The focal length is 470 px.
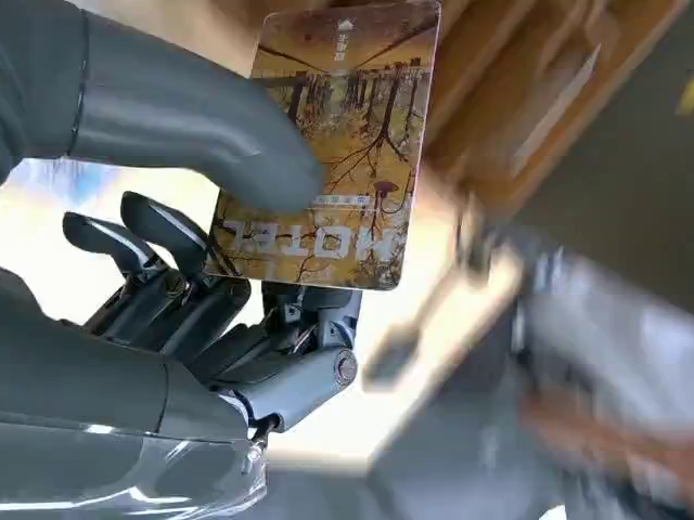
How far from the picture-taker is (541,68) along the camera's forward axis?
22.7 centimetres

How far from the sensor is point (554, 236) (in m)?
0.369

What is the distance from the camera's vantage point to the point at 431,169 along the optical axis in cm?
24.4

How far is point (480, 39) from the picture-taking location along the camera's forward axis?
22.8cm

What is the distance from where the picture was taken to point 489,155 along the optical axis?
0.229 m

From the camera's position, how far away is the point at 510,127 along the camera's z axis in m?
0.223

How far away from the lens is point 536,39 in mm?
230

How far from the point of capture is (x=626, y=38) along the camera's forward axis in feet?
0.740

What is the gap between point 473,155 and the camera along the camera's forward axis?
23.3cm
